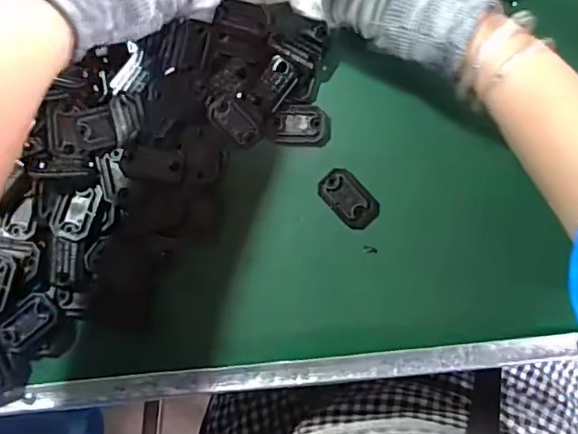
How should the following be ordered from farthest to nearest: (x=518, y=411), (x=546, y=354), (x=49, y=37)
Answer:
(x=518, y=411) > (x=546, y=354) > (x=49, y=37)

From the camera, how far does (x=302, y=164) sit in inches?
15.64

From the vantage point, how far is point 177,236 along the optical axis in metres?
0.396

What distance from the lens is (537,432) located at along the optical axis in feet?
1.503

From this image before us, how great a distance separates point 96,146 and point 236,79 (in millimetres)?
106

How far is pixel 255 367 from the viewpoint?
38.5cm

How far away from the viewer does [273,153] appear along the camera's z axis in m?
0.396

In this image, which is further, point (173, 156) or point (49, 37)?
point (173, 156)

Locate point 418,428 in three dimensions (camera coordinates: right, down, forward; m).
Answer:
(0.101, 0.162, 0.412)

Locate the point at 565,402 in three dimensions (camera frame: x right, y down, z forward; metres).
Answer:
(0.258, 0.173, 0.484)

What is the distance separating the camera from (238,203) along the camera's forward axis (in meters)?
0.398

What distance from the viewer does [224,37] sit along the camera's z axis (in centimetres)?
40.5

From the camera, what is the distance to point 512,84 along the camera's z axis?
274mm

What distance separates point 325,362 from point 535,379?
238 millimetres

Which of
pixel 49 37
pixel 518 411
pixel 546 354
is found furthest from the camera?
pixel 518 411

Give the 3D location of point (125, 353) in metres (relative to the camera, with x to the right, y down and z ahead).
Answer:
(-0.114, 0.096, 0.401)

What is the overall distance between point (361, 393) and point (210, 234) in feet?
0.624

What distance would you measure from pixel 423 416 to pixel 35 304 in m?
0.299

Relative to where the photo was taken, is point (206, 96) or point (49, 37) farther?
point (206, 96)

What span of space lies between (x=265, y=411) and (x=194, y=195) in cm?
21.4

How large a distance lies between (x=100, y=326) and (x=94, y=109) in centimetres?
15.3

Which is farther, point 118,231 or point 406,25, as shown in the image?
point 118,231

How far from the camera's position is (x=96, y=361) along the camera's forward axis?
1.315 feet
